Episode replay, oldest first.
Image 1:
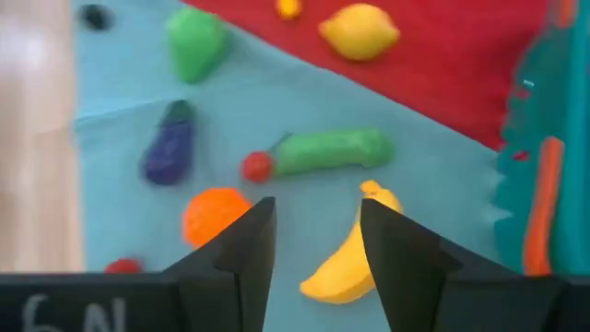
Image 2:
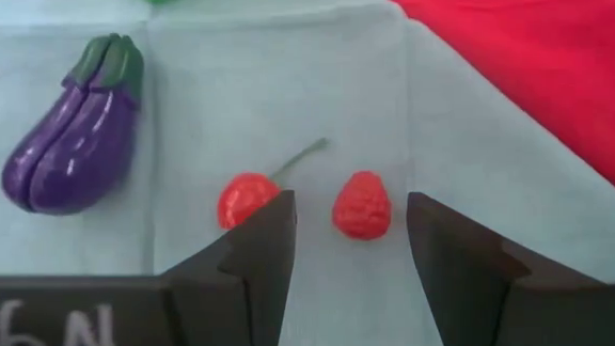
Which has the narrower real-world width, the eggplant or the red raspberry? red raspberry
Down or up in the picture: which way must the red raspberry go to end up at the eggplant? up
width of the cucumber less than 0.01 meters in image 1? nope
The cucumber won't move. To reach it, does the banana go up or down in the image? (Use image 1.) up
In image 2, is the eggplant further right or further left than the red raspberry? left
